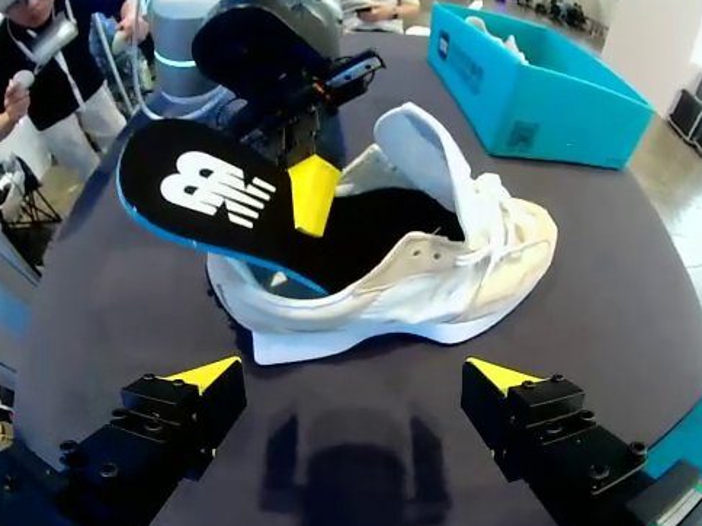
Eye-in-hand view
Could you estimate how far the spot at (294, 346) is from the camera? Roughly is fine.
22cm or so.
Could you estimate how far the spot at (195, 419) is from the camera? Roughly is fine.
7cm or so.
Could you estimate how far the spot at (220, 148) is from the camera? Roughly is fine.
13cm or so.
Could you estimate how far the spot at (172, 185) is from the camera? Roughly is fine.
10cm or so.
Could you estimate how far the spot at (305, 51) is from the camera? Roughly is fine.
16cm or so.
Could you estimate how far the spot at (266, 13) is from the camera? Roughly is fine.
13cm or so.
